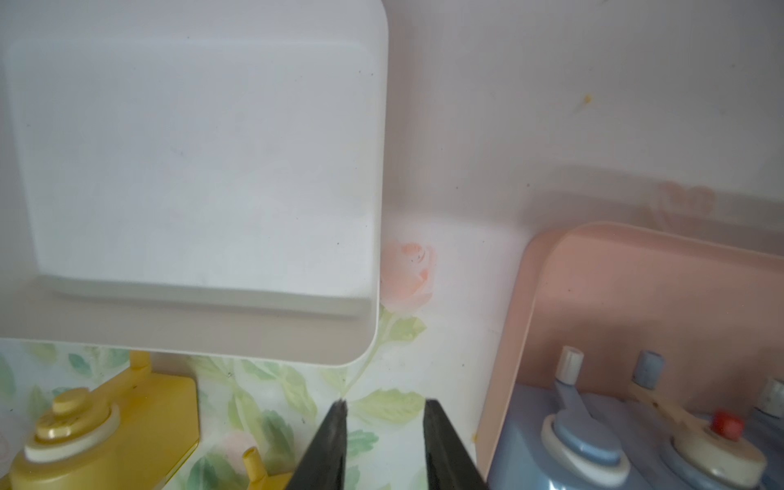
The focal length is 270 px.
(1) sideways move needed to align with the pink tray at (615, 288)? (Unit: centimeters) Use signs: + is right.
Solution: 14.7
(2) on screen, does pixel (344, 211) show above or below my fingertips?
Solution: above
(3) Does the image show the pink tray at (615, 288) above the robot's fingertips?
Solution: yes
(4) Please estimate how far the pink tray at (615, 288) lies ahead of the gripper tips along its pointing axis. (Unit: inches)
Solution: 3.5
